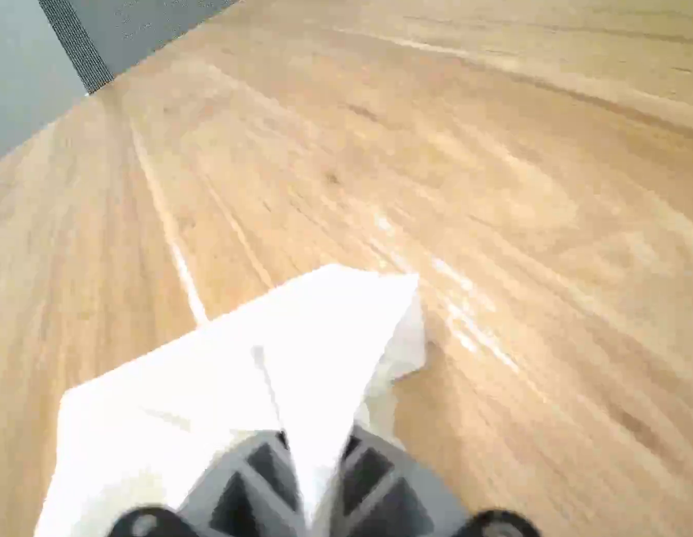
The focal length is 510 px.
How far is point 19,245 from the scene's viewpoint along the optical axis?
0.32 meters

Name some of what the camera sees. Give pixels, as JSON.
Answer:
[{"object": "tissue", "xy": [241, 391]}]

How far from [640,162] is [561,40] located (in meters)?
0.10

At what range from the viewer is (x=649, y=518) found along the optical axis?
80 mm

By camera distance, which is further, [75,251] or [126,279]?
[75,251]

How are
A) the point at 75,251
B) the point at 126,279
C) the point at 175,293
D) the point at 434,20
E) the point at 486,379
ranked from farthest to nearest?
the point at 434,20 > the point at 75,251 > the point at 126,279 > the point at 175,293 > the point at 486,379

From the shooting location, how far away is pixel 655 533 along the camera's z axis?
0.08m

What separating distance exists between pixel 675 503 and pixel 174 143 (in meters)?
0.33

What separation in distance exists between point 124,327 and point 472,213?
13.6 cm

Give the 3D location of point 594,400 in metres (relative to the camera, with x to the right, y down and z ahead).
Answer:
(0.051, 0.027, 0.100)

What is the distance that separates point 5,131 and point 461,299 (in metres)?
2.54

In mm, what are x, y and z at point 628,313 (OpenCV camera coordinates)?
(64, 10, 111)

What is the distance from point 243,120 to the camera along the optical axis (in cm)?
30.6

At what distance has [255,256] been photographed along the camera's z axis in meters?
0.19

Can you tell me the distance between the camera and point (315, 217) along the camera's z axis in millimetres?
193

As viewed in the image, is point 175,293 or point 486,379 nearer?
point 486,379

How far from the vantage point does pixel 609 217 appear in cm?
13.4

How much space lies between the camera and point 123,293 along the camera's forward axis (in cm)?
21.1
